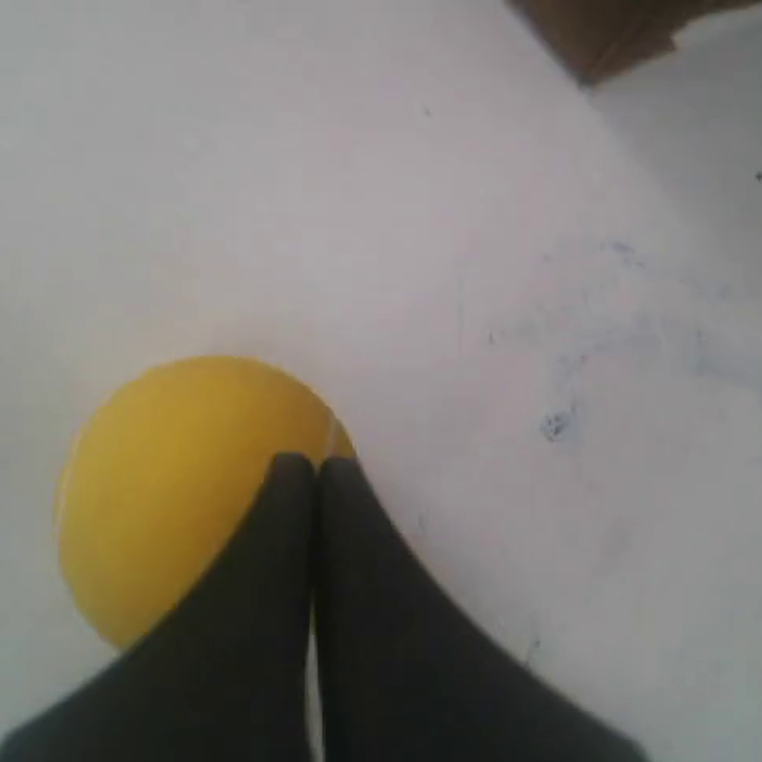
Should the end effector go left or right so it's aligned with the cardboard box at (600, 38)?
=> To reach the cardboard box at (600, 38), the hand has to go right.
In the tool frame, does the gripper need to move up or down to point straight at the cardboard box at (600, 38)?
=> For pointing at the cardboard box at (600, 38), the required vertical shift in gripper coordinates is up.
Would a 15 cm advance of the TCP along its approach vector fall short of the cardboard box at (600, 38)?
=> nope
